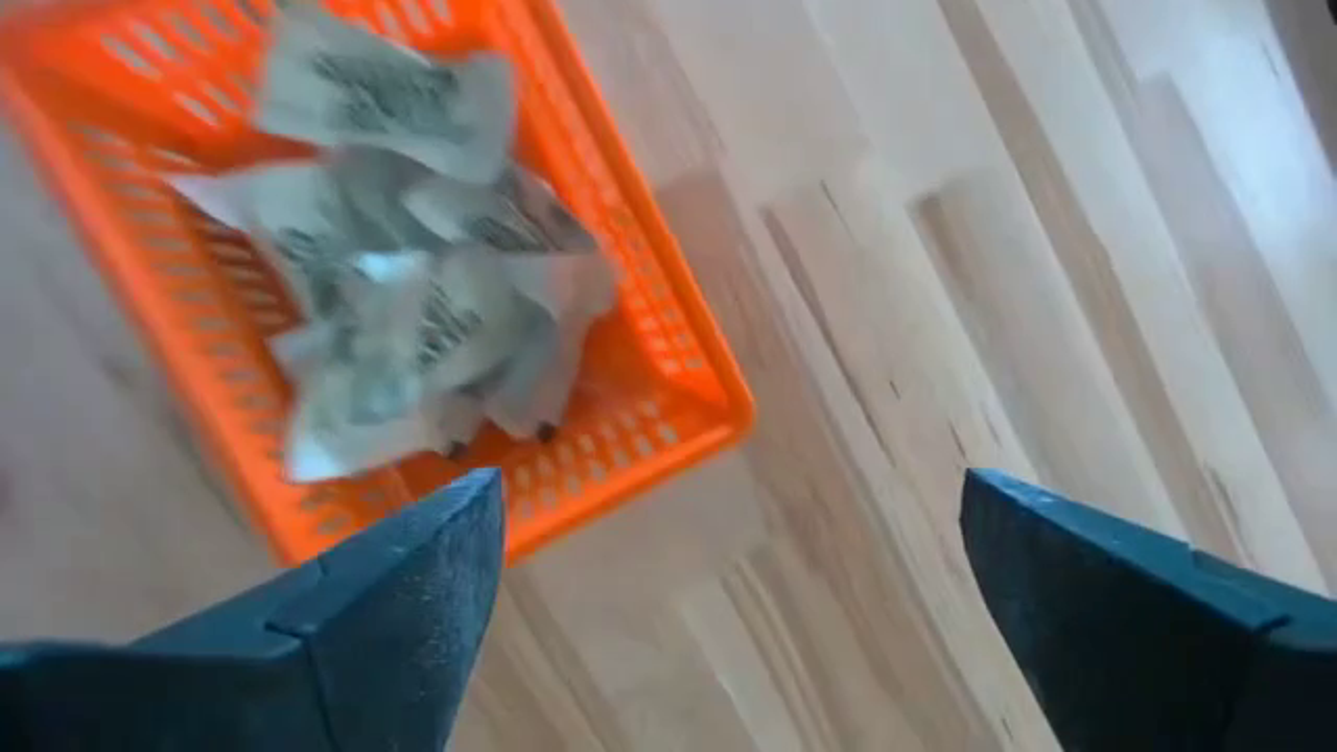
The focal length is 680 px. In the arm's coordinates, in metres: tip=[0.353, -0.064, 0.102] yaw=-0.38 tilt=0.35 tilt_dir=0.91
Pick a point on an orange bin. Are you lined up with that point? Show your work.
Orange bin: at (128, 72)
Going straight down, the gripper lands at: (699, 450)
Offset right in the picture ≈ -0.136 m
Offset up in the picture ≈ 0.089 m
Picture right, in the arm's axes = (cos(yaw), sin(yaw)) = (cos(-0.38), sin(-0.38)) = (0.929, -0.371)
Picture up, in the arm's axes = (-sin(yaw), cos(yaw)) = (0.371, 0.929)
Move = offset right × picture right + offset up × picture up = -0.136 × (0.929, -0.371) + 0.089 × (0.371, 0.929) = (-0.093, 0.133) m
Goal = tip + move = (0.353, -0.064) + (-0.093, 0.133) = (0.260, 0.069) m
Distance to move = √((-0.093)² + 0.133²) = 0.162 m
Lined up (within 0.02 m)? 0.162 ≥ 0.02, so no
